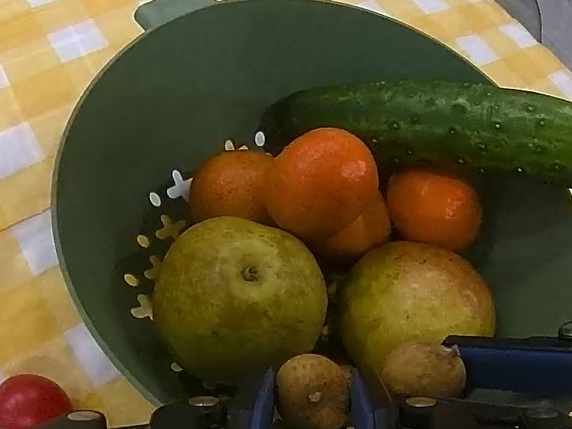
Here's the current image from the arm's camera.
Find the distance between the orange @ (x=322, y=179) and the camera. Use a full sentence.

Seen from the camera, the orange @ (x=322, y=179) lies at a depth of 0.193 m.

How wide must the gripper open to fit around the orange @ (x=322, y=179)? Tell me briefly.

The orange @ (x=322, y=179) is approximately 0.043 m in width.

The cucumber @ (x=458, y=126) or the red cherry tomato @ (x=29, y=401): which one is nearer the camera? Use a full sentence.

Comparing the cucumber @ (x=458, y=126) and the red cherry tomato @ (x=29, y=401), the smaller distance from the camera belongs to the red cherry tomato.

